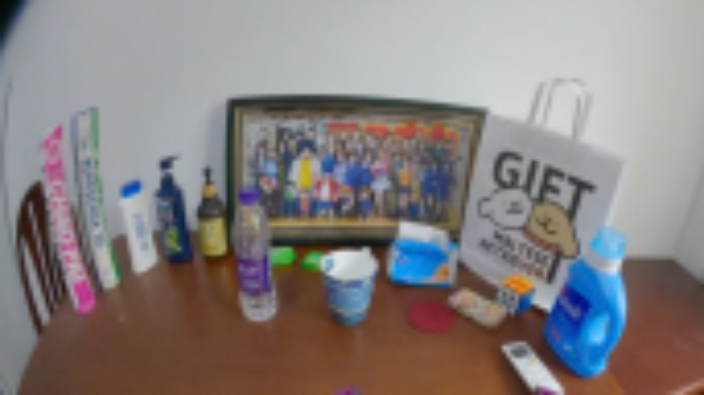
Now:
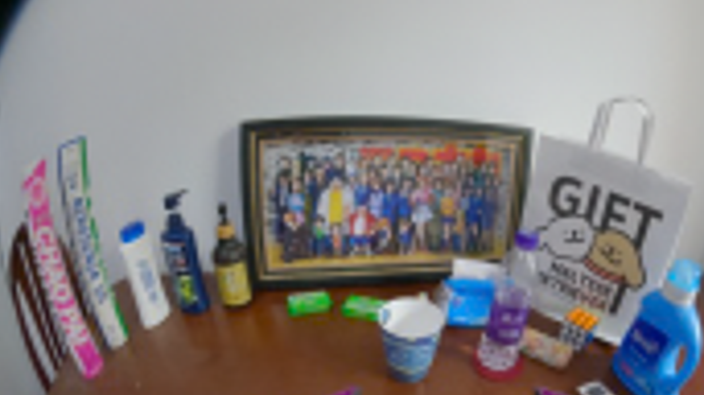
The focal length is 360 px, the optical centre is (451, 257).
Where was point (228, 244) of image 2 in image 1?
[210, 203]
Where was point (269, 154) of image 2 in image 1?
[251, 126]
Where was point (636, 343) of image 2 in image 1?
[563, 309]
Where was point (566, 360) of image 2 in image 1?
[497, 320]
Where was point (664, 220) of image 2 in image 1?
[596, 192]
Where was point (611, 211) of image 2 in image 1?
[547, 184]
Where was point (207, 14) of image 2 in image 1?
[206, 4]
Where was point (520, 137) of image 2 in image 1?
[476, 117]
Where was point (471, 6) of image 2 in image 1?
out of view
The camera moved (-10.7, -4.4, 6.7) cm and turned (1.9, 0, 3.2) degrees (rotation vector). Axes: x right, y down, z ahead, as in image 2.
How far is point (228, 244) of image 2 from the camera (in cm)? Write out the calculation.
In image 1: (210, 203)
Lens distortion: too large to triangulate
Depth ~ 55.9 cm
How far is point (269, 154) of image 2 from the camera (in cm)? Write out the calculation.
In image 1: (251, 126)
Lens distortion: too large to triangulate
Depth ~ 61.1 cm
